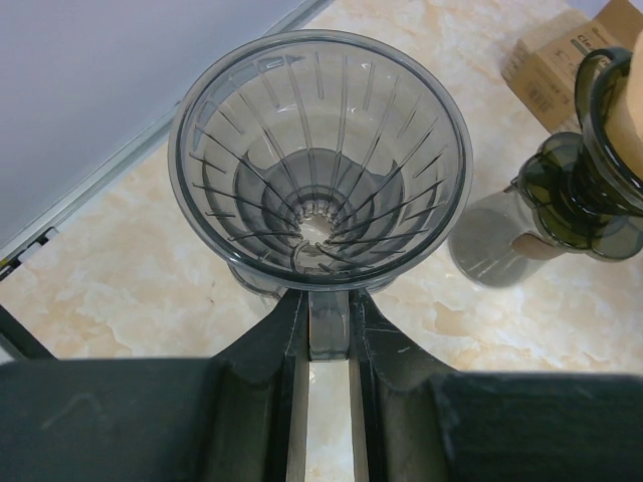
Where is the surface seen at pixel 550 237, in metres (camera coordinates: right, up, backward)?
(0.146, 0.003, -0.254)

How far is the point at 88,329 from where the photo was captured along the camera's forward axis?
0.329m

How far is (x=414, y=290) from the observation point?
1.221 feet

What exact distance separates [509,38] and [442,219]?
477mm

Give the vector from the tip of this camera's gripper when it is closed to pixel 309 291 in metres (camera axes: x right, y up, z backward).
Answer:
(-0.006, 0.004, 0.028)

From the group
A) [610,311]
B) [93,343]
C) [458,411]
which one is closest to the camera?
[458,411]

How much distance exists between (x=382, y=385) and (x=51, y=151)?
1.388 ft

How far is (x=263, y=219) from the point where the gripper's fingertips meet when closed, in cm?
3.9

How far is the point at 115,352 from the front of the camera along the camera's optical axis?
12.83 inches

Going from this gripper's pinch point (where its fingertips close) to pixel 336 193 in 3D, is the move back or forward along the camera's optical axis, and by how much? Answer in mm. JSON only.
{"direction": "forward", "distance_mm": 28}

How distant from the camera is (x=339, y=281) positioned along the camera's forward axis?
0.381 feet

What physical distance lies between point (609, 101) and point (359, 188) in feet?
0.440

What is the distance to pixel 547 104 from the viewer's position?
43.3 cm

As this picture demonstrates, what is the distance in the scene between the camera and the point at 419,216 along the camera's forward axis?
144 millimetres

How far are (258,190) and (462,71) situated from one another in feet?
1.302

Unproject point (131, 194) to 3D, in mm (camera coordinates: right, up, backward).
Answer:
(-186, 45, -370)

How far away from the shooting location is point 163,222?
365mm

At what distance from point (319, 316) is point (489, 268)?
310 millimetres

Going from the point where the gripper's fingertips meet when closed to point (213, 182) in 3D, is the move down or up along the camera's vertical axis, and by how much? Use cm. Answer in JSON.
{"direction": "up", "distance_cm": 4.0}

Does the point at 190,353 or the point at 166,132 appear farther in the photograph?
the point at 166,132

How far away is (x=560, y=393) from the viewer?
3.2 centimetres

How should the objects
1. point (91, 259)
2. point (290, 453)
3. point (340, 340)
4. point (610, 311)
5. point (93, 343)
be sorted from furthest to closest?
point (610, 311)
point (91, 259)
point (93, 343)
point (340, 340)
point (290, 453)

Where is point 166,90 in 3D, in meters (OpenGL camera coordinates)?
(-0.173, 0.162, -0.419)

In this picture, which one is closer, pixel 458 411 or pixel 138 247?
pixel 458 411

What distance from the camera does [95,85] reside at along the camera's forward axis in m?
0.353

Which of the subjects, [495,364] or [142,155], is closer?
[495,364]

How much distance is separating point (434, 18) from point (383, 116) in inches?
16.20
